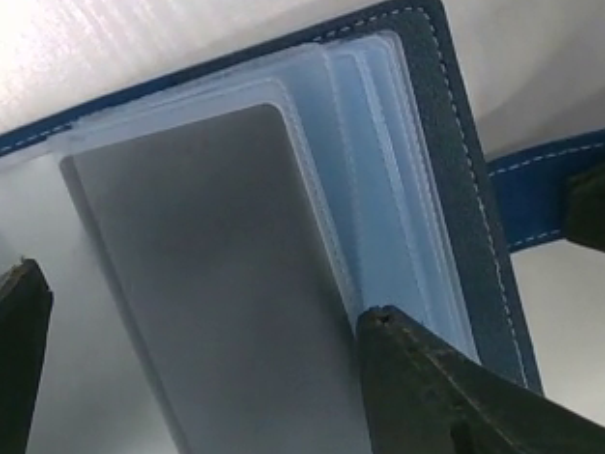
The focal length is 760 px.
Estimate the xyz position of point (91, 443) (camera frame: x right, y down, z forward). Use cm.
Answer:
(-4.9, 5.0, 17.1)

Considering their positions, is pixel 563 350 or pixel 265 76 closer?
pixel 265 76

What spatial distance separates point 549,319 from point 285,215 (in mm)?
90

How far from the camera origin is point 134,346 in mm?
166

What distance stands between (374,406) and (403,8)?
8.6 cm

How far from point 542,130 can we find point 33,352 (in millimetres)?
129

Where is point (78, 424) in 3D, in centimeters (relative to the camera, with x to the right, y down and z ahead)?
(-5.1, 4.5, 16.9)

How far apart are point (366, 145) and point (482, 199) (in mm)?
31

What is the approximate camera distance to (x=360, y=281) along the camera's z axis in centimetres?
16.1

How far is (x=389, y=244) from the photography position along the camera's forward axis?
16.1 centimetres

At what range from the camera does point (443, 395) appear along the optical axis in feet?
0.320

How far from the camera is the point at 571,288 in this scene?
0.203 metres

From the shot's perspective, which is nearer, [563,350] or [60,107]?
[60,107]

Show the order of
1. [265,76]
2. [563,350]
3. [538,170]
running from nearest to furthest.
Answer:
[265,76], [538,170], [563,350]

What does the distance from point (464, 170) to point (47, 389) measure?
0.104 meters

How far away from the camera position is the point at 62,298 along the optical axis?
0.533 feet

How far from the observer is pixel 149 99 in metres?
0.159

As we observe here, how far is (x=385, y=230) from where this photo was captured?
160mm

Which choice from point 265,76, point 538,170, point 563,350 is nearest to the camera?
point 265,76

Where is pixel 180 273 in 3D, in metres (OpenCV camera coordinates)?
(-0.026, 0.010, 0.158)

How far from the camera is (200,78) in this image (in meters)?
0.165

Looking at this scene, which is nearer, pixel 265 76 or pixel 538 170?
pixel 265 76

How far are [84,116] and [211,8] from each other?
3.7 cm
